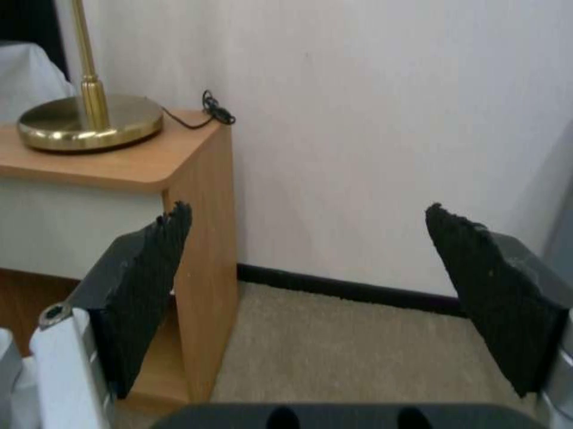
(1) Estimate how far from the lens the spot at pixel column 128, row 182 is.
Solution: 39.7 cm.
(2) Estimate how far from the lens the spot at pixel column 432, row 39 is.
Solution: 62.9 cm.
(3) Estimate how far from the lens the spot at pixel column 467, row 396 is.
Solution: 67.9 cm.
